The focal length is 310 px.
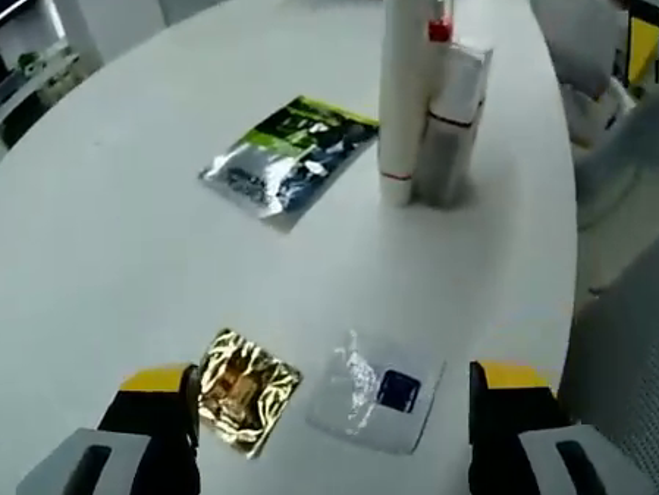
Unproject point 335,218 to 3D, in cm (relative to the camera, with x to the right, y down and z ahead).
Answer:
(0.5, -2.2, 23.6)

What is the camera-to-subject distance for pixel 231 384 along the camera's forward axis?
172mm

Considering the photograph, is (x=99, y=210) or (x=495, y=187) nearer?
(x=495, y=187)

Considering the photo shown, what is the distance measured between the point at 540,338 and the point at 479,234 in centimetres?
9.1

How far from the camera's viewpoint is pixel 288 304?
20.0 centimetres

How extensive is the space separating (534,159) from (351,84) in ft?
0.77

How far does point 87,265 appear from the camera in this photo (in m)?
0.23

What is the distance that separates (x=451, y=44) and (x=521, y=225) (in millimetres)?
148

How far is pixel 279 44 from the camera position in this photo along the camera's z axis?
469 mm

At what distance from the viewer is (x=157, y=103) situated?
394 millimetres

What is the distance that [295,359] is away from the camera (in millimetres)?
179

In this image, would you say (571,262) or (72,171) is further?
(72,171)

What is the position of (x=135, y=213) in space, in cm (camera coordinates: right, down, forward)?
(-19.0, -3.1, 26.2)

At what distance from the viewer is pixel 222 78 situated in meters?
0.41

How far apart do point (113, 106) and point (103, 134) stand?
10.8cm

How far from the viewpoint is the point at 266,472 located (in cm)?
14.1

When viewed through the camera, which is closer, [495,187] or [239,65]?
[495,187]

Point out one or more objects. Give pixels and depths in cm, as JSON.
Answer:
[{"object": "dark blue square", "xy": [399, 391], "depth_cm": 16.3}, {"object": "tall white tube", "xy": [401, 71], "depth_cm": 14.0}, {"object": "white desk", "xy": [88, 256], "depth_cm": 23.8}]
